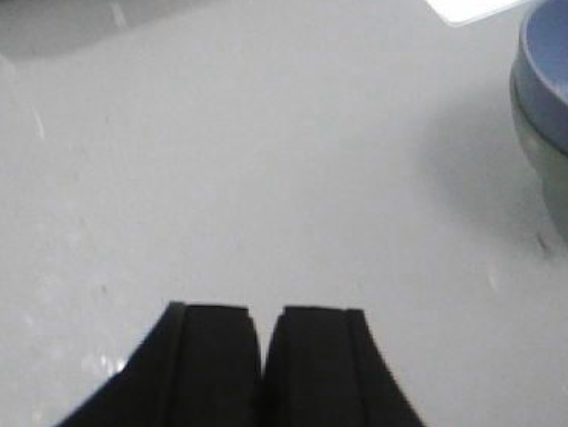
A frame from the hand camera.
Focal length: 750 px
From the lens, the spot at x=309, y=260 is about 40.7 centimeters away.
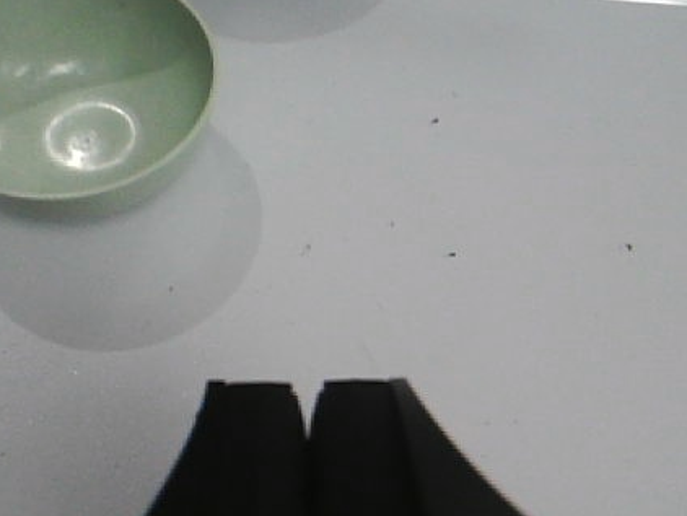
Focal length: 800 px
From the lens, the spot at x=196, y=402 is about 34.8 centimeters away.
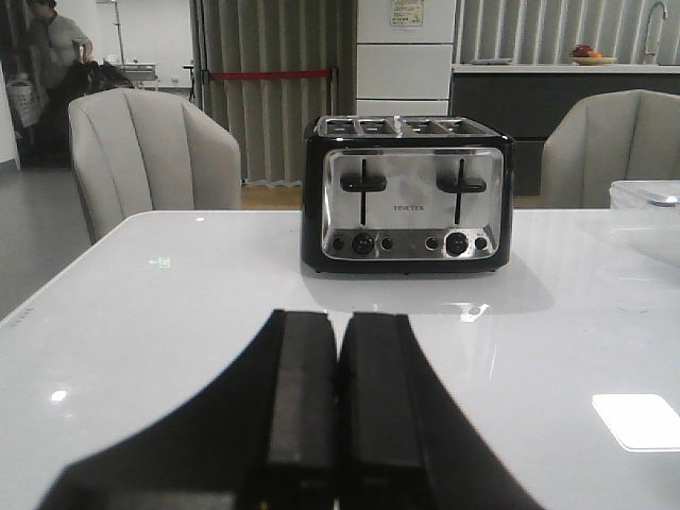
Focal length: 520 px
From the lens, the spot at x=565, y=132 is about 164.9 centimeters away.
